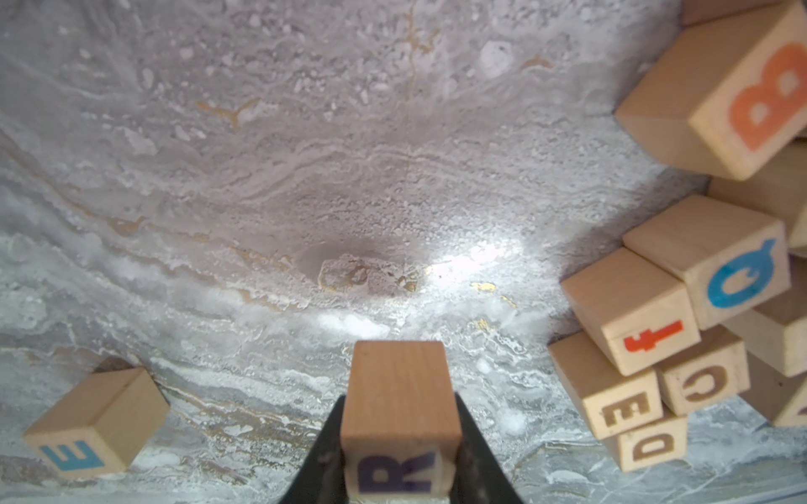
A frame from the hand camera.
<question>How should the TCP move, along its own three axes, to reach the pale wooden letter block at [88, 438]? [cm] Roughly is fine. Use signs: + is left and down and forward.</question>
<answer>[13, 3, 1]</answer>
